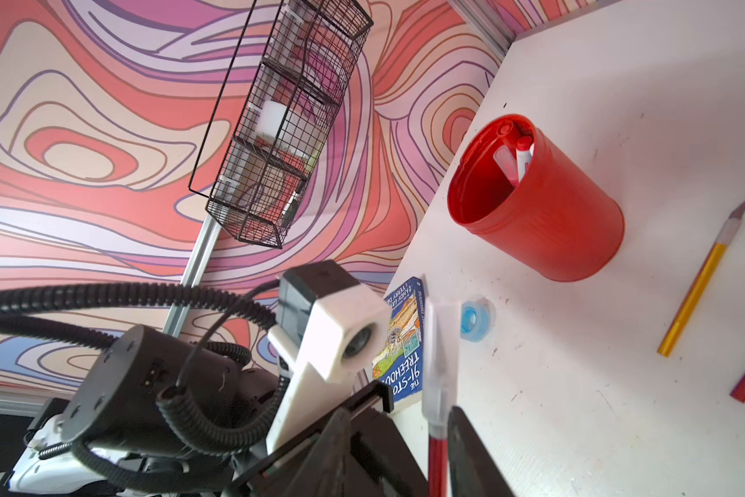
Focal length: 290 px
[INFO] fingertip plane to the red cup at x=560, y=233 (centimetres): 18.4
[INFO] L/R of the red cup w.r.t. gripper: right
